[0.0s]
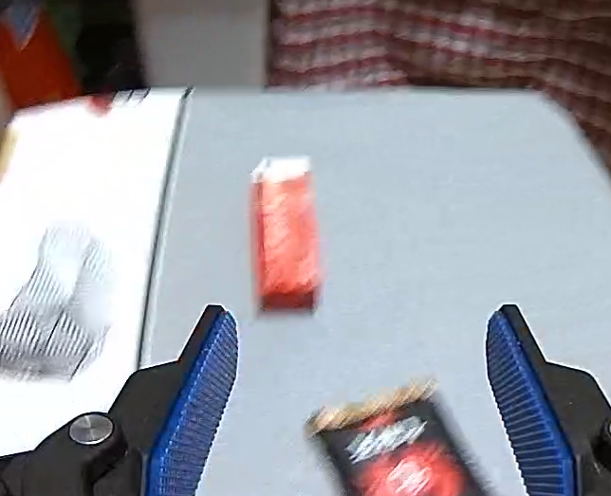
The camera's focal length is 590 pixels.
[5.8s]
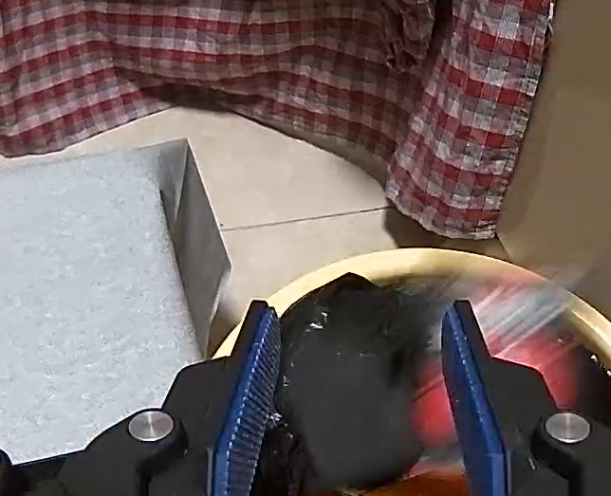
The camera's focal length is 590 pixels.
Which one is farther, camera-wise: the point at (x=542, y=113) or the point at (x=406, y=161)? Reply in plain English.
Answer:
The point at (x=406, y=161) is further.
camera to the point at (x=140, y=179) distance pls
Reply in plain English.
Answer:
It's roughly 13.9 in from the lens.
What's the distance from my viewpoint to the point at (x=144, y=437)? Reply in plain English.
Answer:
I'd estimate 3.2 in.
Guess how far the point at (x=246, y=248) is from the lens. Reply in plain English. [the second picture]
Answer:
Estimated at 28.9 in.
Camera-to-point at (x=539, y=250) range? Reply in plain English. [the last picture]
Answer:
It's about 21.6 in away.
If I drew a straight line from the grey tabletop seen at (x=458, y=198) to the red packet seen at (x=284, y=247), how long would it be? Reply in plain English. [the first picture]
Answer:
approx 5.8 in
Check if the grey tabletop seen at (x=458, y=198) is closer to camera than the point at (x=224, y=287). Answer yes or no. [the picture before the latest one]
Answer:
No.
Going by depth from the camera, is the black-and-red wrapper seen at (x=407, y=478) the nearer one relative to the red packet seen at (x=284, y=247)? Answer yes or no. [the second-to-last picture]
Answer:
Yes.
